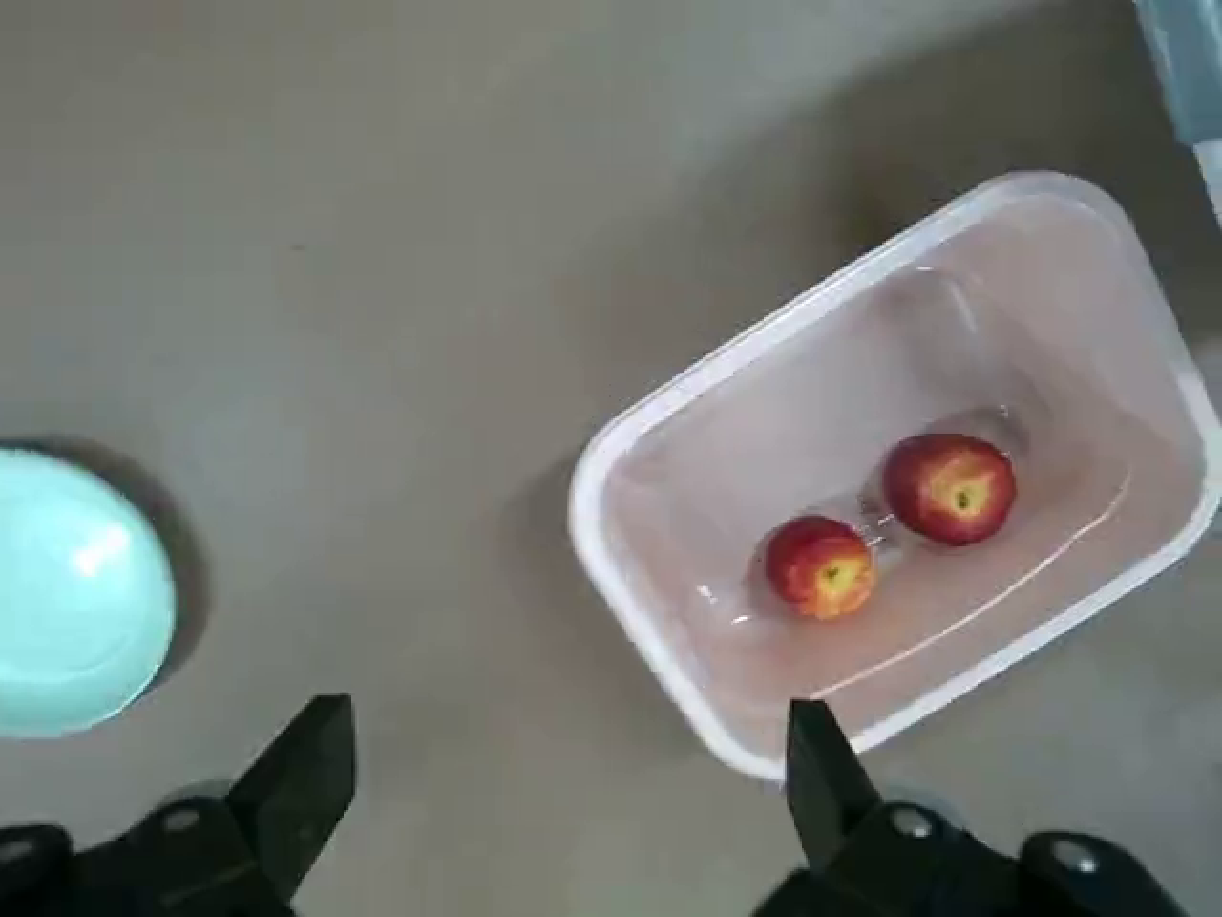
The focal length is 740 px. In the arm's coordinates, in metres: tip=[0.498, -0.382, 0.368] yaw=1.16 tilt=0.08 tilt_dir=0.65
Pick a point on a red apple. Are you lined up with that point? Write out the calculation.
Red apple: pixel (948, 482)
Where the gripper would land: (572, 494)
Gap right in the image ≈ 0.244 m
Gap up in the image ≈ -0.015 m
Image right, in the arm's axes = (cos(yaw), sin(yaw)) = (cos(1.16), sin(1.16)) = (0.399, 0.917)
Image up, in the arm's axes = (-sin(yaw), cos(yaw)) = (-0.917, 0.399)
Move = gap right * image right + gap up * image up = 0.244 * (0.399, 0.917) + (-0.015) * (-0.917, 0.399) = (0.111, 0.218) m
New position = tip + move = (0.498, -0.382) + (0.111, 0.218) = (0.609, -0.164) m
Distance to move = sqrt(0.111^2 + 0.218^2) = 0.245 m
Lined up (within 0.02 m)? 0.245 >= 0.02, so no
